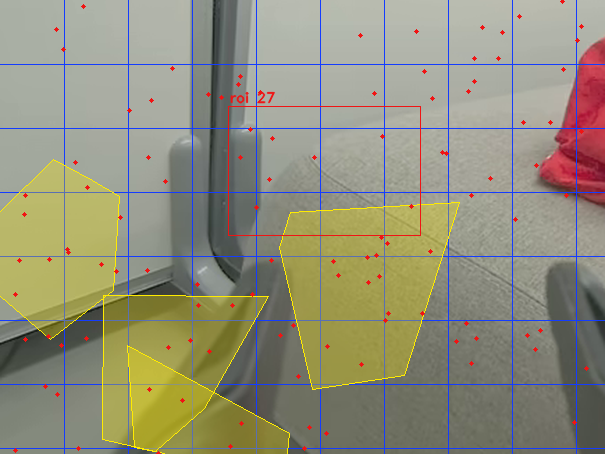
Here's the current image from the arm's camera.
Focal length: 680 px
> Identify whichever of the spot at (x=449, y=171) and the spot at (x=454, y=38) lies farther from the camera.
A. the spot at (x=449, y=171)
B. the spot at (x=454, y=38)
B
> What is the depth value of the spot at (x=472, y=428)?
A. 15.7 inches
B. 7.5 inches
A
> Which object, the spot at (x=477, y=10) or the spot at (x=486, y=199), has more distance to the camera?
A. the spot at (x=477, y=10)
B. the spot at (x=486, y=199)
A
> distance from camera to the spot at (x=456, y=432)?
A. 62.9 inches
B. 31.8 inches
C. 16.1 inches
C
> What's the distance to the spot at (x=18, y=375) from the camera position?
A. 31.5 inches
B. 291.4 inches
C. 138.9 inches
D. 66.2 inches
A
